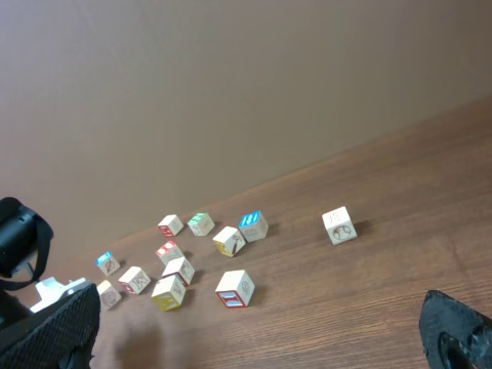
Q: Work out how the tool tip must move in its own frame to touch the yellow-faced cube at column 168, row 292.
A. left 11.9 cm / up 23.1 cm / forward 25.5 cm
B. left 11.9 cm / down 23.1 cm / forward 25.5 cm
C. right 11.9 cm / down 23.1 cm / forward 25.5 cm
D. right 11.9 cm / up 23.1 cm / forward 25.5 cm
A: B
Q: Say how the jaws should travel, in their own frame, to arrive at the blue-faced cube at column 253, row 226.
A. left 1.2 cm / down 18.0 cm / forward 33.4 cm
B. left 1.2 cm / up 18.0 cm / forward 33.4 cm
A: A
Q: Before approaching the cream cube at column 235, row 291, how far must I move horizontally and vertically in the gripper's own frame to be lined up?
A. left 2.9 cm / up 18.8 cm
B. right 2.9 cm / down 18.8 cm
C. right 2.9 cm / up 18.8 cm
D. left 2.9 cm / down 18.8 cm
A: D
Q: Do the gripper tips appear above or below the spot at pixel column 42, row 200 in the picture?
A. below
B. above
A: A
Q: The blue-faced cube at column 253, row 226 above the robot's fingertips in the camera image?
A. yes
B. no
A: A
